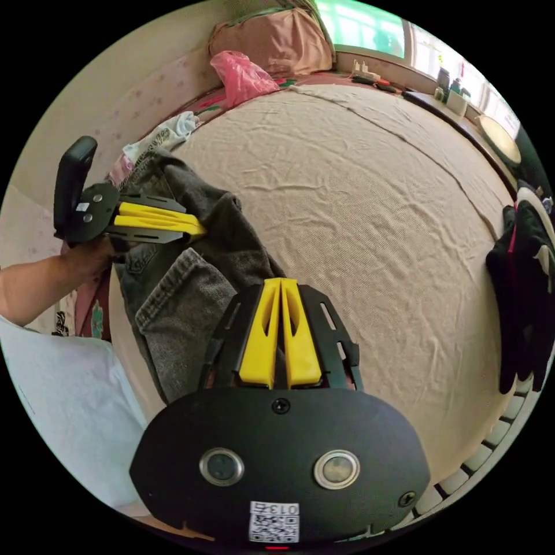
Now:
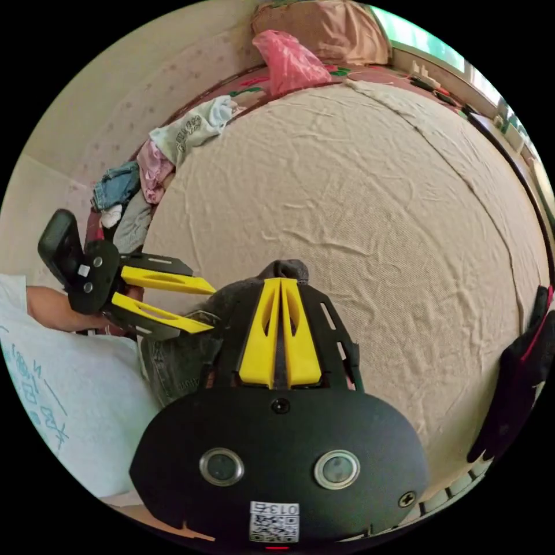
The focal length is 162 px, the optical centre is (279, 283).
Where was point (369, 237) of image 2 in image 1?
[315, 176]
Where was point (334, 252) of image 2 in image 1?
[288, 191]
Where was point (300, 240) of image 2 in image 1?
[259, 189]
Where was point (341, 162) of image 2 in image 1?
[286, 138]
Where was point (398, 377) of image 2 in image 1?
[384, 283]
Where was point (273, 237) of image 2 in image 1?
[236, 193]
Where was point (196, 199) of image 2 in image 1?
hidden
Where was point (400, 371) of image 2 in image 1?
[383, 276]
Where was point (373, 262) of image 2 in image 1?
[323, 191]
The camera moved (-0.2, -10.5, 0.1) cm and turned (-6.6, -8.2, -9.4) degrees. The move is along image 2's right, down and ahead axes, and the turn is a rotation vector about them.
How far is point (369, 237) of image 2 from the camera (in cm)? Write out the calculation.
In image 1: (315, 176)
Lens distortion: too large to triangulate
Depth ≈ 16.9 cm
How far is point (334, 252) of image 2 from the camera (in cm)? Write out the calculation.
In image 1: (288, 191)
Lens distortion: too large to triangulate
Depth ≈ 17.9 cm
